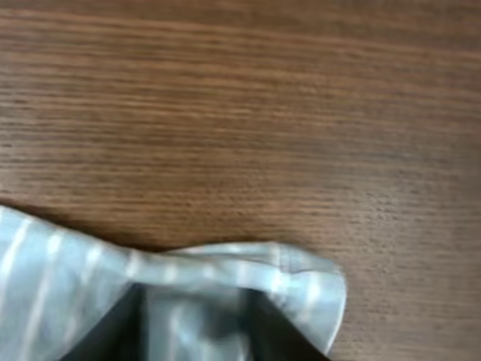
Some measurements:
Getting the fingertips onto the pale blue-white striped garment at (5, 284) requires moving 5 cm left, 1 cm up and 0 cm back.
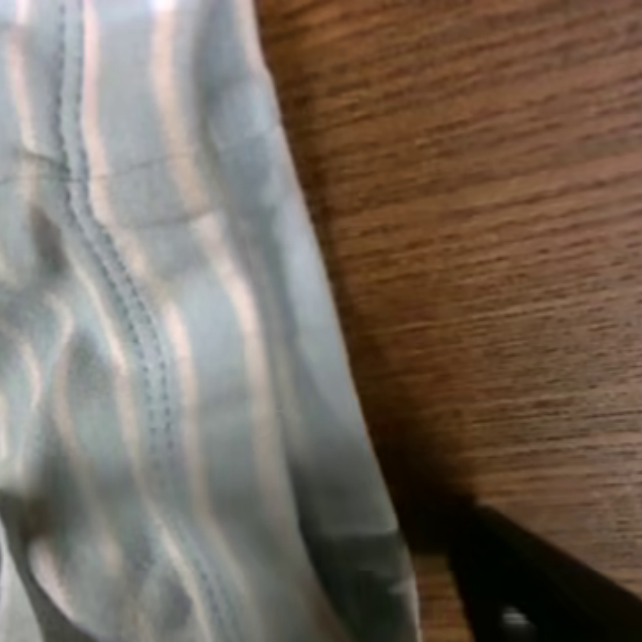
Getting the fingertips onto the pale blue-white striped garment at (4, 314) requires moving 4 cm left, 3 cm up and 1 cm forward.
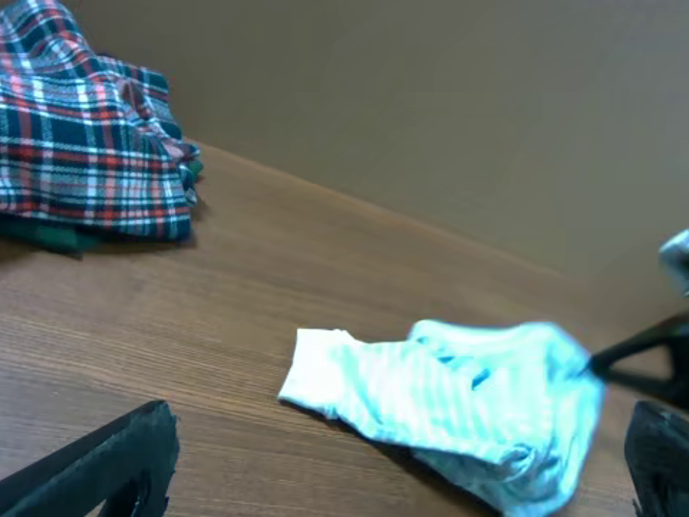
Getting the fingertips onto the striped cloth at (68, 152) requires moving 23 cm left, 0 cm up and 24 cm forward.
